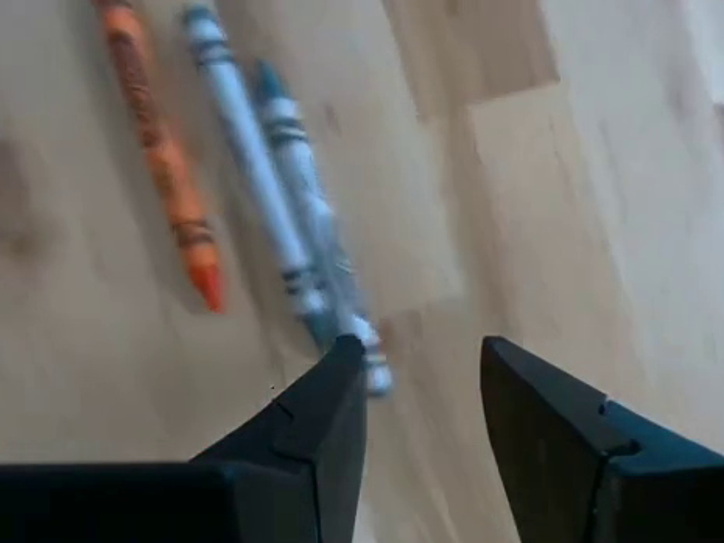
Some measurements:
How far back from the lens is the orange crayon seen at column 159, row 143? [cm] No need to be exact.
13
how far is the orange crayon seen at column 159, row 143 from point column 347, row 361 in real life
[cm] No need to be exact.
8
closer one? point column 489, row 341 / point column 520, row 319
point column 489, row 341
